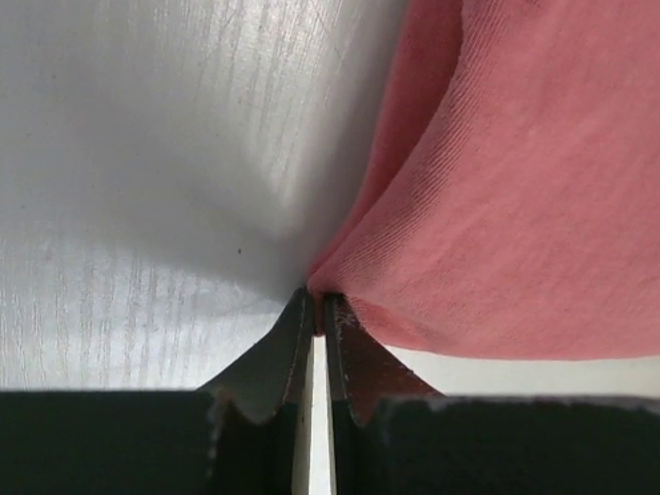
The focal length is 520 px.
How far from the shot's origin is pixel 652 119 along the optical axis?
15.6cm

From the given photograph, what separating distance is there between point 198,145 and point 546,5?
0.282 feet

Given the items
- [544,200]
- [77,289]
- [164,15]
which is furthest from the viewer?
[544,200]

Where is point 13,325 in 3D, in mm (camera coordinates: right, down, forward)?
(-73, 18, 119)

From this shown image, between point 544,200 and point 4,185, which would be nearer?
point 4,185

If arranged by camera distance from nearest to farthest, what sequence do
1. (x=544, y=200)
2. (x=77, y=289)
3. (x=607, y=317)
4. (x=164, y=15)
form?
1. (x=164, y=15)
2. (x=77, y=289)
3. (x=544, y=200)
4. (x=607, y=317)

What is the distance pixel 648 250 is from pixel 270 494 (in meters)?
0.178

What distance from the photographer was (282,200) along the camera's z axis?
0.425 feet

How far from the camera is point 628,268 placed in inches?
7.39

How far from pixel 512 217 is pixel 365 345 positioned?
0.076 metres

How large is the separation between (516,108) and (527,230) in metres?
0.042

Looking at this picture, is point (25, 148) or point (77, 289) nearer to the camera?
point (25, 148)

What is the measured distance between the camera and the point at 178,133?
110 mm

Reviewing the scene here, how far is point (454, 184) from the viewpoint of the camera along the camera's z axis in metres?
0.136

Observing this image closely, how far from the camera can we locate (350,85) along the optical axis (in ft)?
0.392

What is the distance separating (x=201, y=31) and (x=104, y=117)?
0.084 feet

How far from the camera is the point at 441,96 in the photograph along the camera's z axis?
0.125 meters

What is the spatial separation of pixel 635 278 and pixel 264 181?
5.76 inches

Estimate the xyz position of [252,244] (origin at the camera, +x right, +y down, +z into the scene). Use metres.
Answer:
(-0.020, -0.001, 0.133)

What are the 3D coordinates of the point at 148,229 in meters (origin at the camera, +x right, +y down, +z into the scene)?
(-0.042, -0.004, 0.120)

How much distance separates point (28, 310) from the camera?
11.9 cm

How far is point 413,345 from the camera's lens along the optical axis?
17.0 cm

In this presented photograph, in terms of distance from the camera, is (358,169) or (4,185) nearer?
(4,185)
